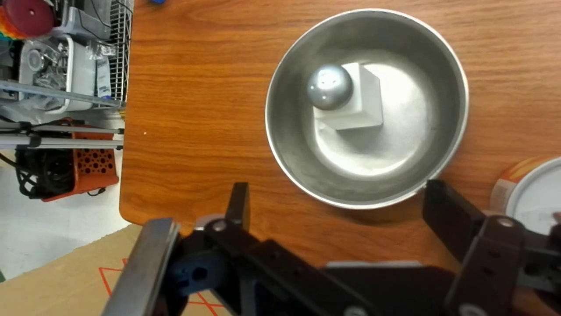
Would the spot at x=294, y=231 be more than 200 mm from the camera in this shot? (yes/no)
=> Yes.
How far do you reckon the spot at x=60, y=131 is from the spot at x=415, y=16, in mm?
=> 1194 mm.
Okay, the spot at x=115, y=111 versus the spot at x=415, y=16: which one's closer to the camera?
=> The spot at x=415, y=16.
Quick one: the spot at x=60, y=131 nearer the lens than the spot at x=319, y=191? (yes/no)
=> No.
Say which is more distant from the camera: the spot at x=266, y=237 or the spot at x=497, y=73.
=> The spot at x=266, y=237.
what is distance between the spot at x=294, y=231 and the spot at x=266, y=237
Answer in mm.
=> 28 mm.
